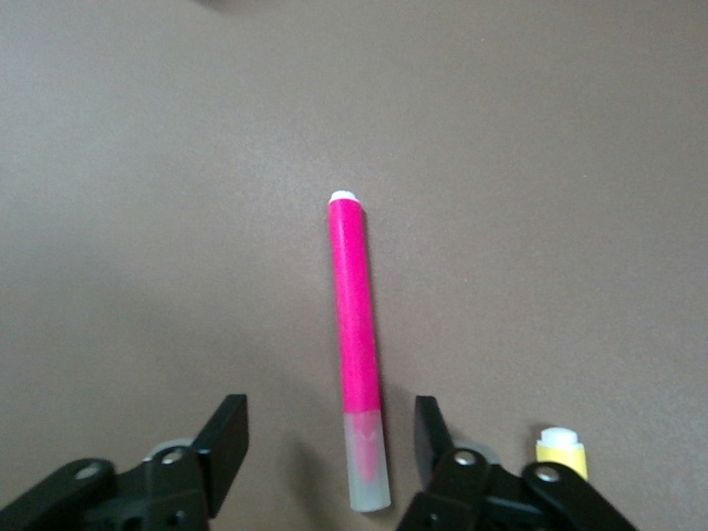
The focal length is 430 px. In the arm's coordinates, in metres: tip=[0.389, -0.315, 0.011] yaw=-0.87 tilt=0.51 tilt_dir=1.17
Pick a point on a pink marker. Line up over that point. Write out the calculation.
Pink marker: at (370, 495)
Spot straight below the gripper: (341, 431)
Gap right in the picture ≈ 0.013 m
Gap up in the picture ≈ -0.022 m
Picture right, in the arm's axes = (cos(yaw), sin(yaw)) = (cos(-0.87), sin(-0.87)) = (0.645, -0.764)
Picture up, in the arm's axes = (-sin(yaw), cos(yaw)) = (0.764, 0.645)
Move = gap right · picture right + gap up · picture up = 0.013 · (0.645, -0.764) + (-0.022) · (0.764, 0.645) = (-0.008, -0.024) m
New position = tip + move = (0.389, -0.315) + (-0.008, -0.024) = (0.381, -0.339) m
Distance to move = √((-0.008)² + (-0.024)²) = 0.025 m
Lined up before the move (within 0.02 m)? 0.025 ≥ 0.02, so no
